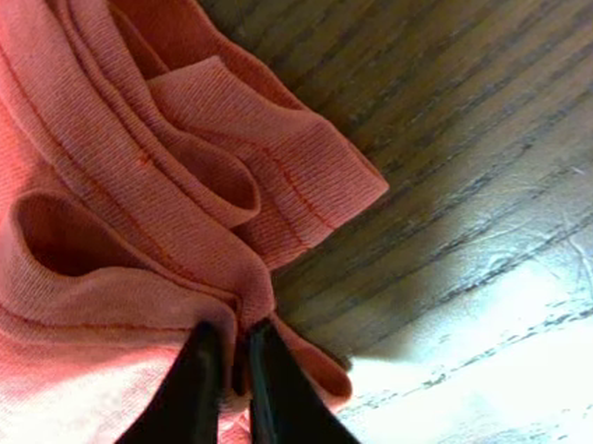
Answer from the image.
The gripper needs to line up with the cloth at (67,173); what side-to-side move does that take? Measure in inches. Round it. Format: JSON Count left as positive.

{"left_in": 1}

